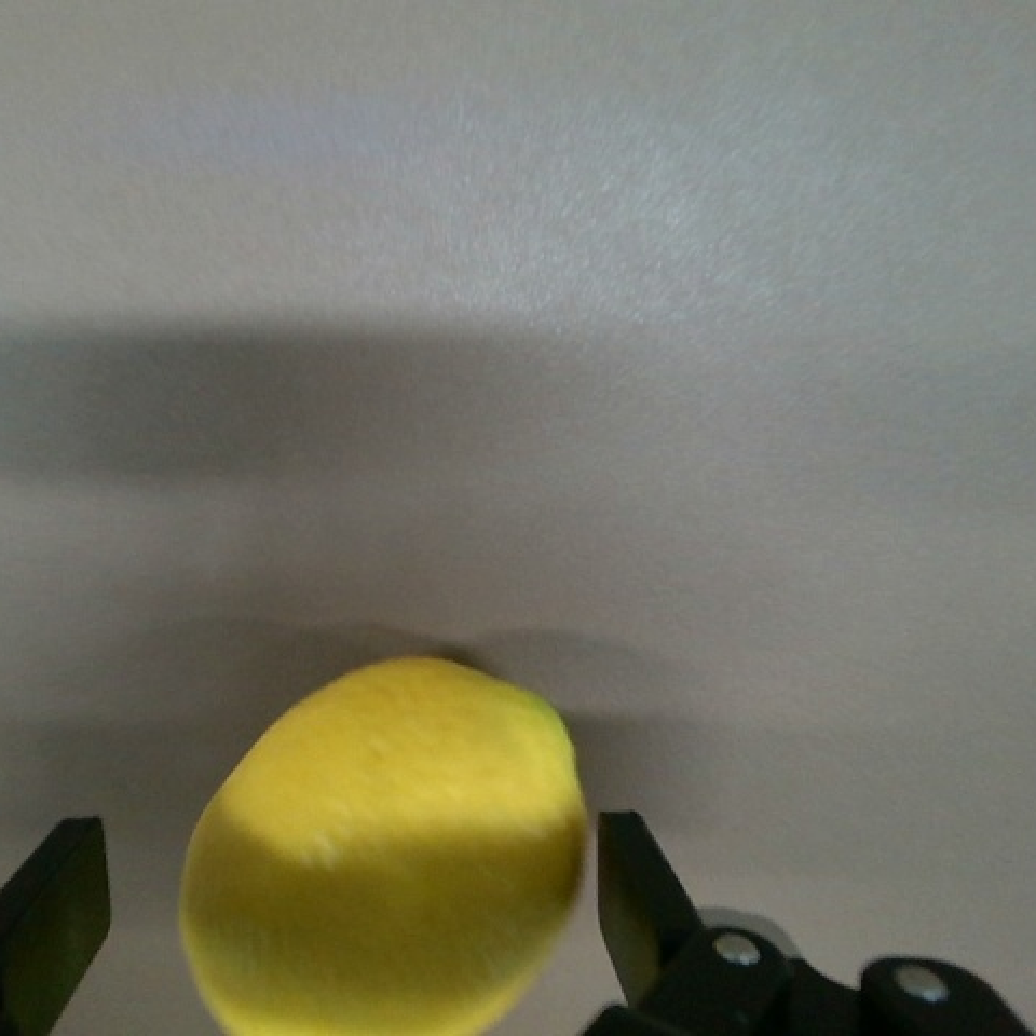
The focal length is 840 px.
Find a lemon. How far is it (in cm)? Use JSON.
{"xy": [383, 873], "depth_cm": 12.2}
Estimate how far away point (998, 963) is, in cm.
16.2
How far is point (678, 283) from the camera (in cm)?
14.0
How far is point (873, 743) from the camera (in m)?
0.154
